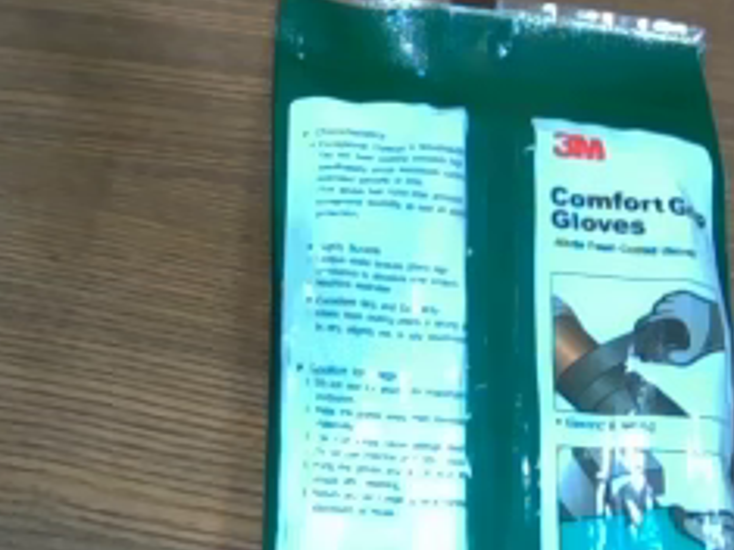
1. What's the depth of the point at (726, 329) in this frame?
Around 11.7 inches.
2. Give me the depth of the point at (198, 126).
Around 11.6 inches.
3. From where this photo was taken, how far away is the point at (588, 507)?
Around 10.8 inches.
